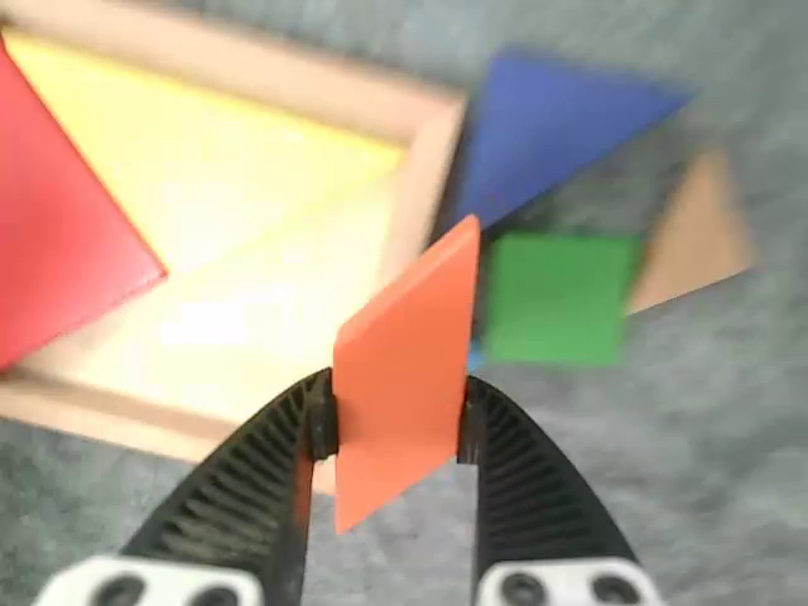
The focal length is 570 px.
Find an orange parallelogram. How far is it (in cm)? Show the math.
Location: (402, 366)
Opposite edges: (333, 367), (465, 381)
Size in the image = √((465 - 333)² + (381 - 367)²) = 133 px
Real size ≈ 2.7 cm
Distance from the camera = focal length × real size / size in the image = 570 × 2.7 / 133 = 11.6 cm
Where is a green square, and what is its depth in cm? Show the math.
Location: (556, 297)
Opposite edges: (554, 362), (560, 236)
Size in the image = √((560 - 554)² + (362 - 236)²) = 126 px
Real size ≈ 3.6 cm
Distance from the camera = focal length × real size / size in the image = 570 × 3.6 / 126 = 16.3 cm
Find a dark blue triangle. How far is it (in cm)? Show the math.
Location: (543, 133)
Opposite edges: (494, 58), (570, 177)
Size in the image = √((570 - 494)² + (177 - 58)²) = 141 px
Real size ≈ 3.6 cm
Distance from the camera = focal length × real size / size in the image = 570 × 3.6 / 141 = 14.6 cm
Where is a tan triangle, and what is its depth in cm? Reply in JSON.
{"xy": [695, 246], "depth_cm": 15.4}
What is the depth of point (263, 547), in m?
0.08
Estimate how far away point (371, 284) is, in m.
0.16
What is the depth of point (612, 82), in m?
0.14
